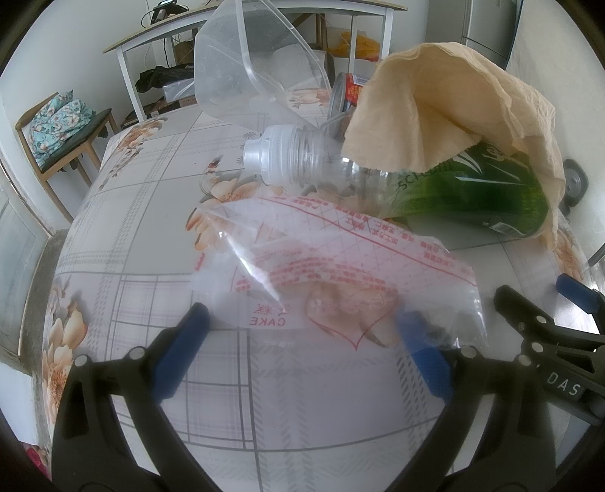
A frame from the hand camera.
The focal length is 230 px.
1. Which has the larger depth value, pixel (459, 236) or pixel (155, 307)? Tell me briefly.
Pixel (459, 236), by depth.
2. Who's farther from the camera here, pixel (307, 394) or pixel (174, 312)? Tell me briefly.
Pixel (174, 312) lies farther out.
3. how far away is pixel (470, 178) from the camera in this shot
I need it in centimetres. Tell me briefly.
That's 10.8cm.
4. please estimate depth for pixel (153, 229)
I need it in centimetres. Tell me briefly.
Its depth is about 15.6cm.
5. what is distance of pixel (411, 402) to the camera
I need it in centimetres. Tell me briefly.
About 9.0cm.
